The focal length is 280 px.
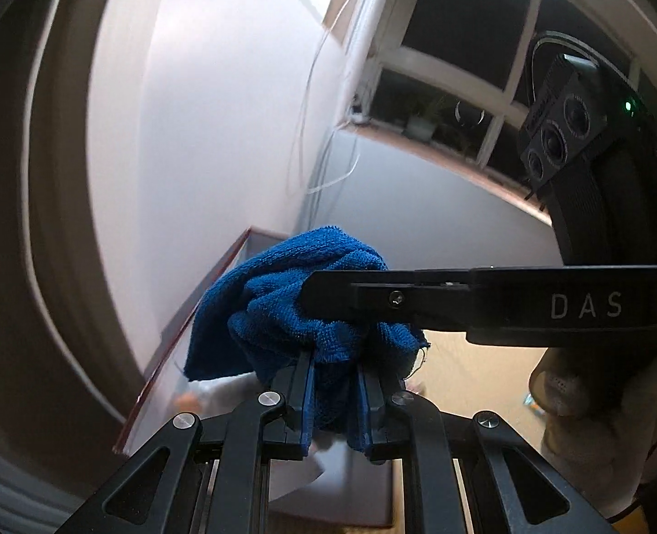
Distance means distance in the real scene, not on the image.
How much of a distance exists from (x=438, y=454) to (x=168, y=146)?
20.0cm

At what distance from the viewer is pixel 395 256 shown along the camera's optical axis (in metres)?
0.83

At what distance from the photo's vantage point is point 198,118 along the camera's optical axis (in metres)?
0.17

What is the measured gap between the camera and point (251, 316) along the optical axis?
116 millimetres

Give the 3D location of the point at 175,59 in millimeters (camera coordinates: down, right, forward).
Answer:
(-119, -88, 110)

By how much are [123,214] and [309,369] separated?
0.13 metres

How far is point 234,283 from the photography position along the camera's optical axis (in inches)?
5.09

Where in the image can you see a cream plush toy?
[610, 425]

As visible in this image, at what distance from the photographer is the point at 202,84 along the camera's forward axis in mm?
149

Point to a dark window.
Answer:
(470, 25)

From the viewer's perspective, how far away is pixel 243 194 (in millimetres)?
312

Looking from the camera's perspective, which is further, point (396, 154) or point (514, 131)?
point (514, 131)

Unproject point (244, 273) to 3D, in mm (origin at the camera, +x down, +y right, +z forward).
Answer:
(3, -40, 129)

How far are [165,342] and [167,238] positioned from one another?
95 millimetres

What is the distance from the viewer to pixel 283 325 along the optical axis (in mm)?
105

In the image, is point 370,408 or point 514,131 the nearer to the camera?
point 370,408

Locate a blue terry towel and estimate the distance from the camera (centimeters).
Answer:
[291,306], 10.6 centimeters

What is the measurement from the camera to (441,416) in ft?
0.22

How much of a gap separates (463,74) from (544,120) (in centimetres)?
142.8

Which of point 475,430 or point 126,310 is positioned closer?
point 475,430
